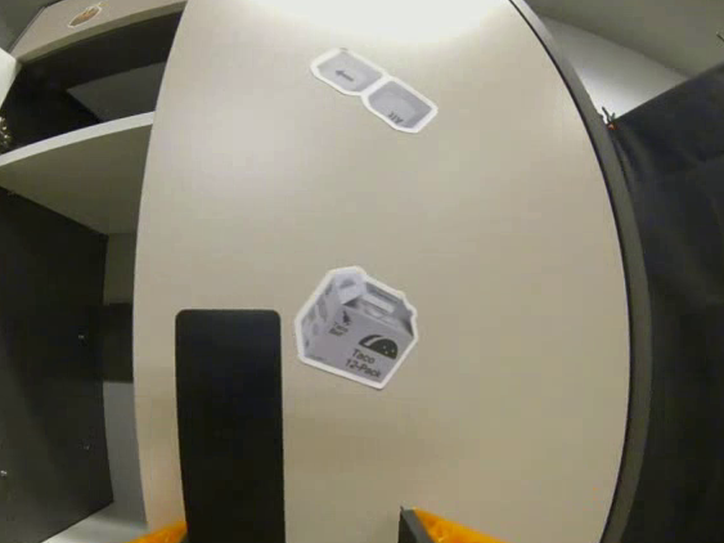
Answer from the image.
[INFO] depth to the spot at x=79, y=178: 0.33 metres
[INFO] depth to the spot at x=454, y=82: 0.20 metres
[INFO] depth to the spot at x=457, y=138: 0.19 metres
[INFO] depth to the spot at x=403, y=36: 0.21 metres
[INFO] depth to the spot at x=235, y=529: 0.09 metres
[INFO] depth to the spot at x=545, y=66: 0.23 metres
